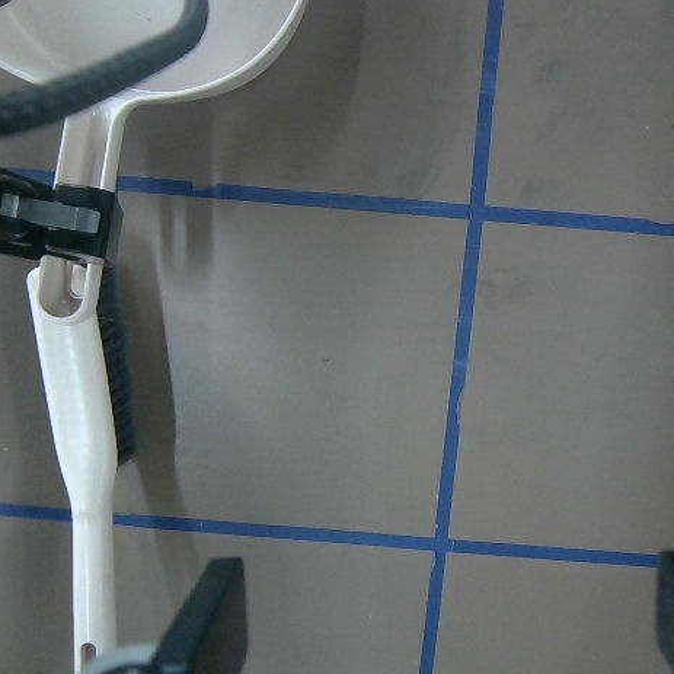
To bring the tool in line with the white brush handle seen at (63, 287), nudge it left.
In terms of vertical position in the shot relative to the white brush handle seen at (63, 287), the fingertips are further down.
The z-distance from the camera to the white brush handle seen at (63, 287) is 15.9 inches.
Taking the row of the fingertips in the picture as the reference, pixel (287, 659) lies below it.
